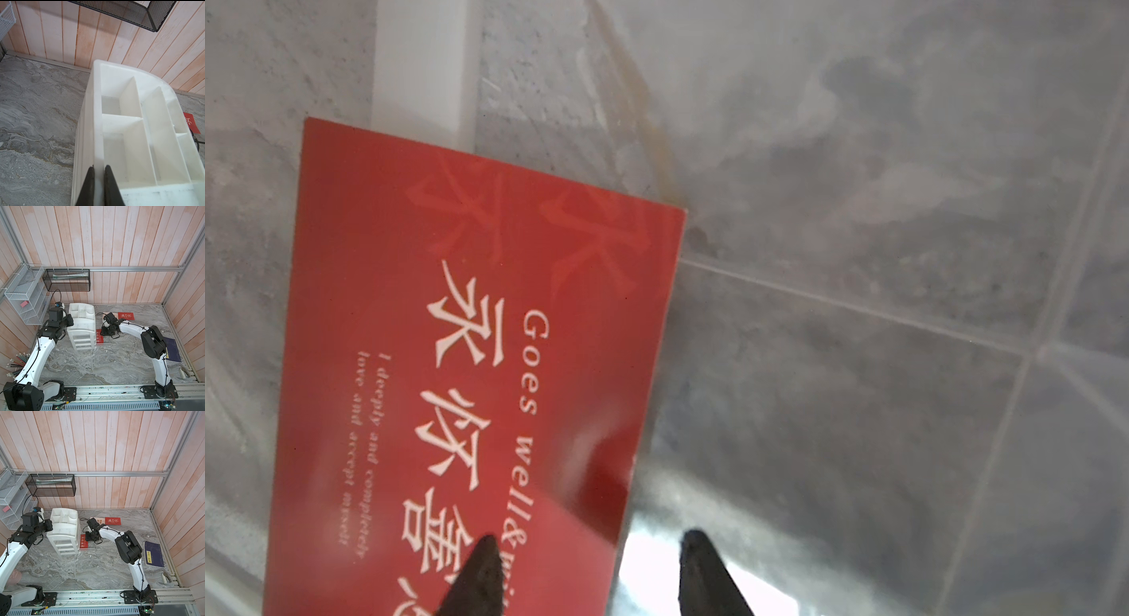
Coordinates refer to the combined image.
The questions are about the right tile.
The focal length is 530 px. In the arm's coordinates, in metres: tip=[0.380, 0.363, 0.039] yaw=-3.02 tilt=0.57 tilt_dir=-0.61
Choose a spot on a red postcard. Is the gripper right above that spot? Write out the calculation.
Red postcard: pixel (457, 369)
Spot straight below the gripper: (647, 499)
Offset right in the image ≈ -0.040 m
Offset up in the image ≈ 0.025 m
Image right, in the arm's axes = (cos(yaw), sin(yaw)) = (cos(-3.02), sin(-3.02)) = (-0.993, -0.121)
Image up, in the arm's axes = (-sin(yaw), cos(yaw)) = (0.121, -0.993)
Move = offset right × image right + offset up × image up = -0.040 × (-0.993, -0.121) + 0.025 × (0.121, -0.993) = (0.043, -0.020) m
Target = tip + move = (0.380, 0.363) + (0.043, -0.020) = (0.423, 0.343) m
Length of the move = √(0.043² + (-0.020)²) = 0.047 m
Lined up (within 0.02 m)? 0.047 ≥ 0.02, so no
